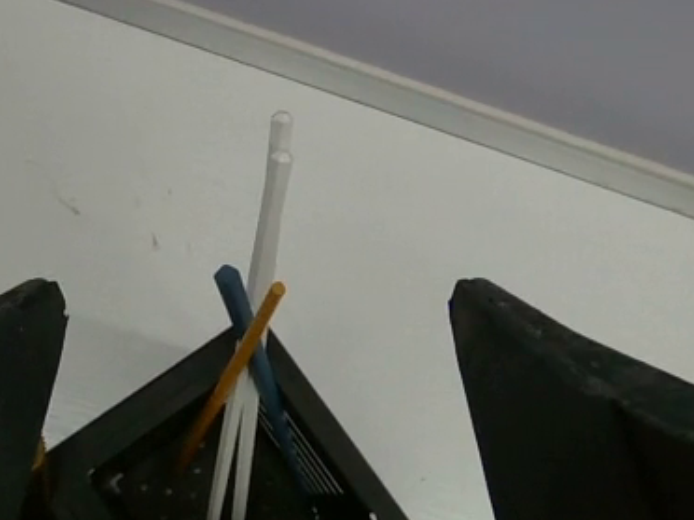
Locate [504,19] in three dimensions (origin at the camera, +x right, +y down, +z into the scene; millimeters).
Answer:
(96, -147, 446)

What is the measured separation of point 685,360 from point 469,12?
254 mm

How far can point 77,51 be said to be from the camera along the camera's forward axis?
0.448 metres

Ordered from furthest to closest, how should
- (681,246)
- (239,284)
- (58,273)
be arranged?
(681,246) > (58,273) > (239,284)

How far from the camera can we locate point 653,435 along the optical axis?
7.5 cm

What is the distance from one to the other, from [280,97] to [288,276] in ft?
0.402

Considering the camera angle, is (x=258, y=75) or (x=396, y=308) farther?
(x=258, y=75)

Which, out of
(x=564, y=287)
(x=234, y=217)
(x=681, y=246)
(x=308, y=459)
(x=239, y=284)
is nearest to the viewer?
(x=239, y=284)

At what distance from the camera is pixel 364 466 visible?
279mm

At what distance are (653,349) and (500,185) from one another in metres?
0.138

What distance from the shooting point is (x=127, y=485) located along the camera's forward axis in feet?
0.925

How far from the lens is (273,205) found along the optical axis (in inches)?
9.72

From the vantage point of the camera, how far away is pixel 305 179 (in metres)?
0.455

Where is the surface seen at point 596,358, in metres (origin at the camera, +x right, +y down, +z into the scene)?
(0.033, 0.013, 0.103)

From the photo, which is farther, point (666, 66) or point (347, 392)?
point (666, 66)

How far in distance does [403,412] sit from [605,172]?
227mm

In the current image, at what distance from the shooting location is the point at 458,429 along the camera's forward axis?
0.426 meters

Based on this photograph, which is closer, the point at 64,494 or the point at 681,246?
the point at 64,494

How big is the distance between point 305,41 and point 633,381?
444mm

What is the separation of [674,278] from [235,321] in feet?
1.154

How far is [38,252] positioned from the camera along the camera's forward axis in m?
0.402

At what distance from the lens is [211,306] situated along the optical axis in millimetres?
416

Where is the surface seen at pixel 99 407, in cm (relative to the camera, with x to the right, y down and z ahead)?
(-13.2, 7.8, 38.4)
